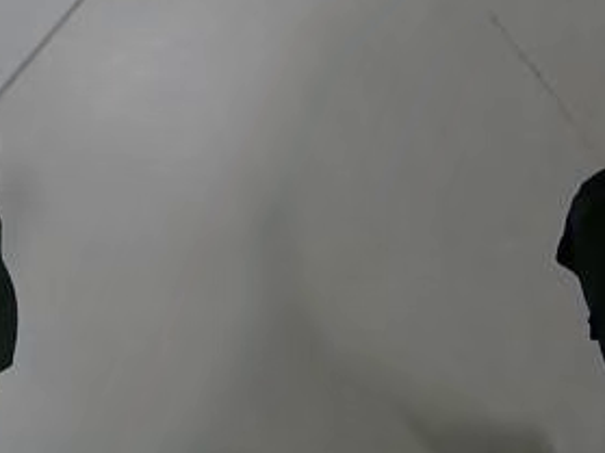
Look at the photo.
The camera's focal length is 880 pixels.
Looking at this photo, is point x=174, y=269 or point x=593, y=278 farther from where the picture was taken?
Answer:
point x=174, y=269
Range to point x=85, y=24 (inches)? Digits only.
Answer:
19.1
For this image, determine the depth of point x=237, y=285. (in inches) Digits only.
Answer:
22.1
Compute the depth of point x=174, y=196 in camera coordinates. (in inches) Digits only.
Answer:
20.8
